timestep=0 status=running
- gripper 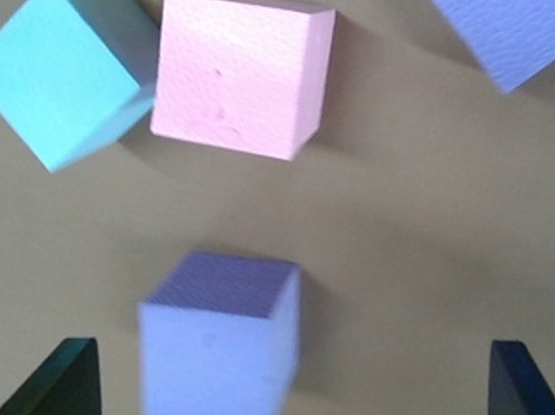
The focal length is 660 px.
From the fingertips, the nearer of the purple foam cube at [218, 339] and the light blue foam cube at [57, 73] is the purple foam cube.
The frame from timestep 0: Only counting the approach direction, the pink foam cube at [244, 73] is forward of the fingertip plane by 104 millimeters.
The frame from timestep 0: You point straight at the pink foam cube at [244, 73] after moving 26 millimeters left and 75 millimeters up.
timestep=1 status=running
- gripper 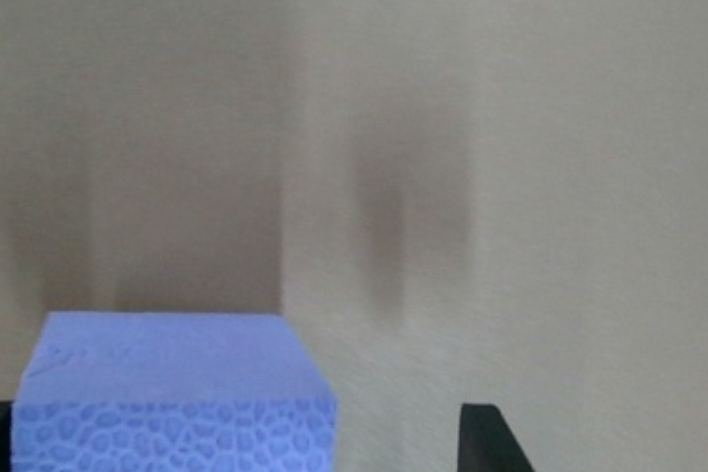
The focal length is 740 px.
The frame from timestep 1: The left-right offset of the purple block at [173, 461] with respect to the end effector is 9 millimeters left.
